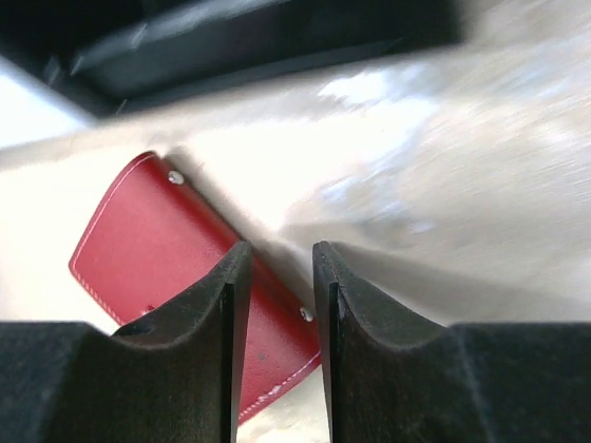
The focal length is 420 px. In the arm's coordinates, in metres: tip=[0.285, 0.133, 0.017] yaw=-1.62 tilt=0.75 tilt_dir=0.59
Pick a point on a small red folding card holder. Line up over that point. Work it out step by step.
Small red folding card holder: at (153, 239)
Going straight down, the gripper lands at: (293, 241)
Offset right in the image: about -0.053 m
Offset up in the image: about -0.002 m
Image right, in the arm's axes = (cos(yaw), sin(yaw)) = (cos(-1.62), sin(-1.62)) = (-0.049, -0.999)
Image up, in the arm's axes = (-sin(yaw), cos(yaw)) = (0.999, -0.049)
Move = offset right * image right + offset up * image up = -0.053 * (-0.049, -0.999) + (-0.002) * (0.999, -0.049) = (0.001, 0.053) m
Goal = tip + move = (0.285, 0.133) + (0.001, 0.053) = (0.286, 0.186) m
Distance to move = sqrt(0.001^2 + 0.053^2) = 0.053 m
Lined up already (within 0.02 m)? 0.053 >= 0.02, so no
